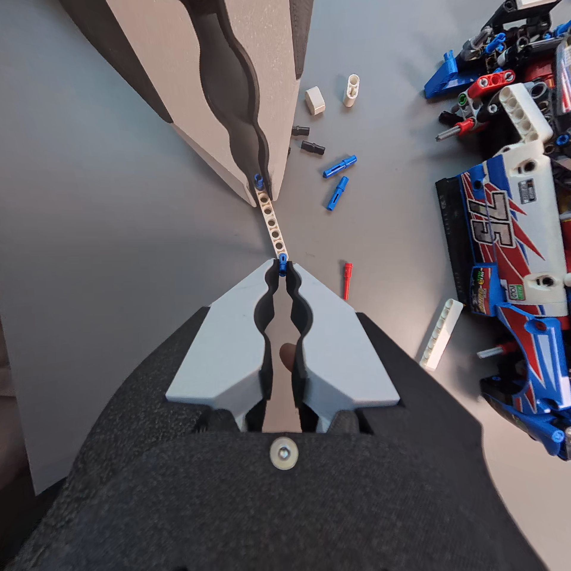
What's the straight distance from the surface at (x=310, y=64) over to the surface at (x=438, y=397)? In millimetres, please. approximately 203 mm
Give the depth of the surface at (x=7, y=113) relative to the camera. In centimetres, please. approximately 15.0 cm
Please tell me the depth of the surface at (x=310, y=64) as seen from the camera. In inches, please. approximately 6.3 in
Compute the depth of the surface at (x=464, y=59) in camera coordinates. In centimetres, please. approximately 15.0 cm
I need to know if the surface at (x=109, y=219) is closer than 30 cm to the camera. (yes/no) yes
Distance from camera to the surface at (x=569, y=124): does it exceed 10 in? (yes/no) no
